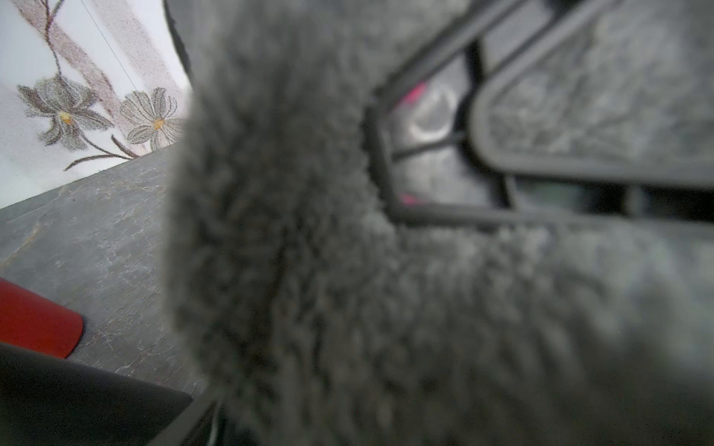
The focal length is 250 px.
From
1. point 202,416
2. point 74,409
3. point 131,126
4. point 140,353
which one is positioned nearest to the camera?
point 202,416

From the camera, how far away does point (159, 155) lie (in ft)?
1.426

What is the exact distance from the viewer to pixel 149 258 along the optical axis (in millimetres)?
315

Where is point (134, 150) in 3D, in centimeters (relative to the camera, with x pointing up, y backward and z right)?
(11.7, -44.8, -41.2)

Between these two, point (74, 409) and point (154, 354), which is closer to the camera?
point (74, 409)

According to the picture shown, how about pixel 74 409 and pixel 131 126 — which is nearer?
pixel 74 409

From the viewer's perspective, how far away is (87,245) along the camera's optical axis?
12.73 inches

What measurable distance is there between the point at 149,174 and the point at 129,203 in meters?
0.060

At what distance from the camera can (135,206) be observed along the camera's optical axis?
0.365m

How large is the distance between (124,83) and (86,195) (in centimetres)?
17.6

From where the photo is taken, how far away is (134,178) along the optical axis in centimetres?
39.9

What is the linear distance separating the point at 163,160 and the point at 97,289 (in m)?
0.225

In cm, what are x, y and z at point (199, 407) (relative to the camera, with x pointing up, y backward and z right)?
(-5.6, -8.0, -5.3)

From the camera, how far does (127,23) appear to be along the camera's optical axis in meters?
0.370

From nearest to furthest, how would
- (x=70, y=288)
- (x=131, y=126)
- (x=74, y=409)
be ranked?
1. (x=74, y=409)
2. (x=70, y=288)
3. (x=131, y=126)

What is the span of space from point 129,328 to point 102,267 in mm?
98

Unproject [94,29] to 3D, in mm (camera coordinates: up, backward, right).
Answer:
(253, -353, -382)

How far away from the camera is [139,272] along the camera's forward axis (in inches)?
11.96

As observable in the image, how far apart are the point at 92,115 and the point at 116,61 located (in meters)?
0.089

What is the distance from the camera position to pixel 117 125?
418 millimetres

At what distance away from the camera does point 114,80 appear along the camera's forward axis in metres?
0.390

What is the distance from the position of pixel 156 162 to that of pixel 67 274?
19.8cm
